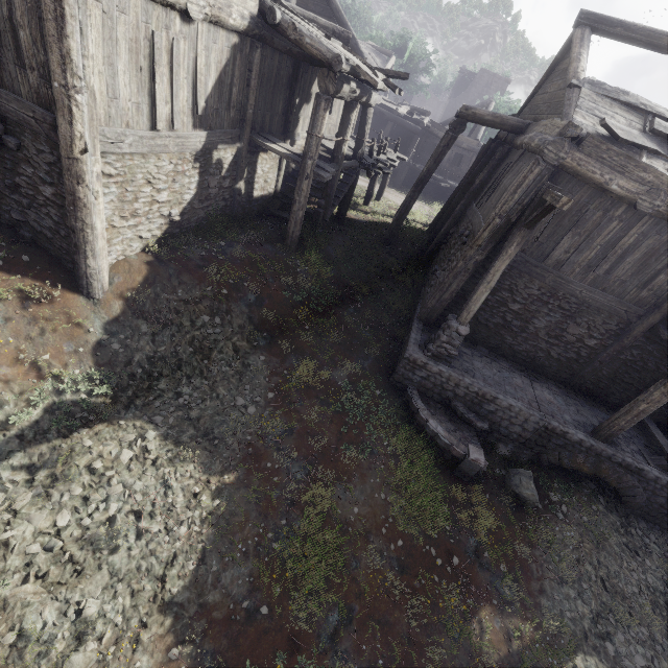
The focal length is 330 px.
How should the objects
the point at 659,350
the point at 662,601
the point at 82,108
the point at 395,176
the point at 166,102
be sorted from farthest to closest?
the point at 395,176, the point at 659,350, the point at 662,601, the point at 166,102, the point at 82,108

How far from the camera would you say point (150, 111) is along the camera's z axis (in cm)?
670

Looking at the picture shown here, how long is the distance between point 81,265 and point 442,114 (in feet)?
176

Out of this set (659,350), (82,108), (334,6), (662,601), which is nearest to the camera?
(82,108)

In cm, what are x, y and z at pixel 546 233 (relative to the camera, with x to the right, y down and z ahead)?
(565, -268, 888)

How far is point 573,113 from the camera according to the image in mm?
8133

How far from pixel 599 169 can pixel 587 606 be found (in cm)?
981

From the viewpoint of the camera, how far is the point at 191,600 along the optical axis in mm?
5297

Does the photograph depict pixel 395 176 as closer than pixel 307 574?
No

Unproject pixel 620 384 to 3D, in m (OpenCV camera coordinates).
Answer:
(8.85, 1.56, 10.32)

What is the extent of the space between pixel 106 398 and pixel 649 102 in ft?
48.3

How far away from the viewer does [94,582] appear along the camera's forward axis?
5.07 metres

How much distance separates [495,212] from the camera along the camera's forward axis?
29.1ft

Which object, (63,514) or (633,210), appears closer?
(63,514)

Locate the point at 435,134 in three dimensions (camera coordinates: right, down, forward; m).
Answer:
(8.18, -16.06, 26.84)

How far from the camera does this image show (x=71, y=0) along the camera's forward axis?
15.3ft

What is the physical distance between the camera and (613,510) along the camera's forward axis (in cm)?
899

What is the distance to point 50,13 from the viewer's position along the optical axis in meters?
4.66

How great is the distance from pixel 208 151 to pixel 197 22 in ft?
8.22

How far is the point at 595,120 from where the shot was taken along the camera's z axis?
812 cm

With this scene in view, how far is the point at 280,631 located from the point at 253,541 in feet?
4.56

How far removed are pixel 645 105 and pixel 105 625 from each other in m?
15.4
